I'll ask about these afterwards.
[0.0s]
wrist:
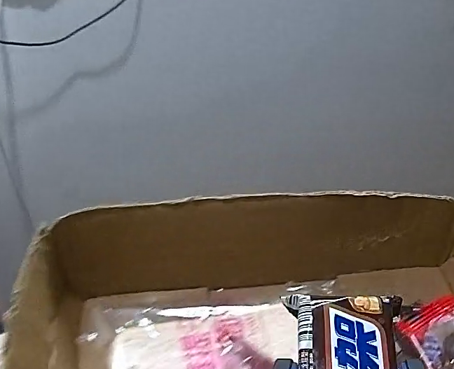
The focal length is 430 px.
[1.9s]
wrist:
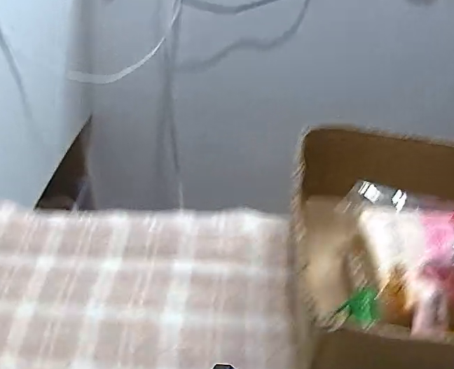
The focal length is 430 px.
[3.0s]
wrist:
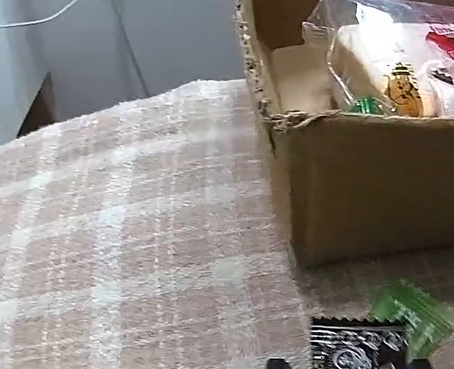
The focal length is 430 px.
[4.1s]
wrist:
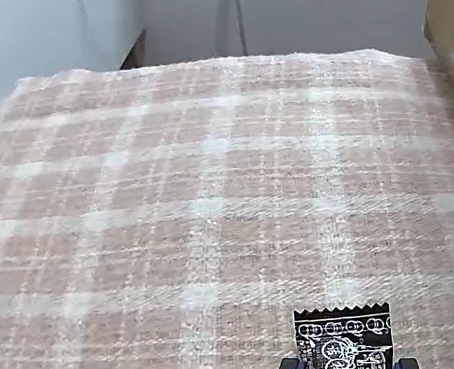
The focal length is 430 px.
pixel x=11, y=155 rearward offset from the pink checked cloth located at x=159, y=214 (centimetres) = 5
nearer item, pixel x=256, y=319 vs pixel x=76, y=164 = pixel x=256, y=319
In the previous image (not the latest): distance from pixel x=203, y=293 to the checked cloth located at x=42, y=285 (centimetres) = 7
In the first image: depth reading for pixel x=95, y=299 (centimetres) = 25
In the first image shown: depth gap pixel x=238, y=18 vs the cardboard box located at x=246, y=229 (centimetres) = 30
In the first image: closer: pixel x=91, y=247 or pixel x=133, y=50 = pixel x=91, y=247
